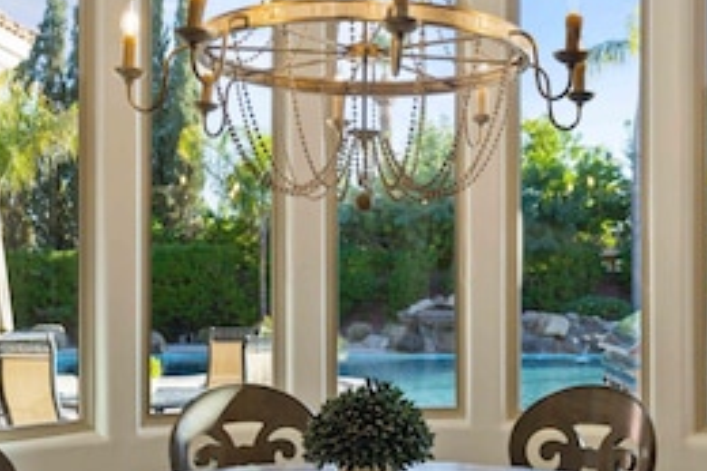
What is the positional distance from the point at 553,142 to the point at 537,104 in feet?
0.57

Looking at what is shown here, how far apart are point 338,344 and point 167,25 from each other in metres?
1.37

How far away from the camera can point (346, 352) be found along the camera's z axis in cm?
392

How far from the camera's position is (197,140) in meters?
3.84

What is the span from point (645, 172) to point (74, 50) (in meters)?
2.10

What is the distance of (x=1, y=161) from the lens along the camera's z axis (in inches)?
139

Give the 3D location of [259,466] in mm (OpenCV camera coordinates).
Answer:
(-261, 650, 2810)

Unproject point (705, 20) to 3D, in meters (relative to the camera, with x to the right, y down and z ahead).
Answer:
(1.24, -0.75, 3.53)

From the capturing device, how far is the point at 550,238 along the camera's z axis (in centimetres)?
384

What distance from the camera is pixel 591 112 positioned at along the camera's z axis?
12.5 ft

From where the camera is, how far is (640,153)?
12.1ft

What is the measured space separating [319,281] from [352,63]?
123 centimetres

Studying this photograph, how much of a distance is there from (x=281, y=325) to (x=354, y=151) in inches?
41.0

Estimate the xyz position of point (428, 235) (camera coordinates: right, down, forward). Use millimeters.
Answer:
(296, 3, 3944)

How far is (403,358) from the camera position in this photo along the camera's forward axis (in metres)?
3.92

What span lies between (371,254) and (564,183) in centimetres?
79

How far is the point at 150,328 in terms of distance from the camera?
12.3ft

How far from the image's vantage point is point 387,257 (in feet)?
12.9
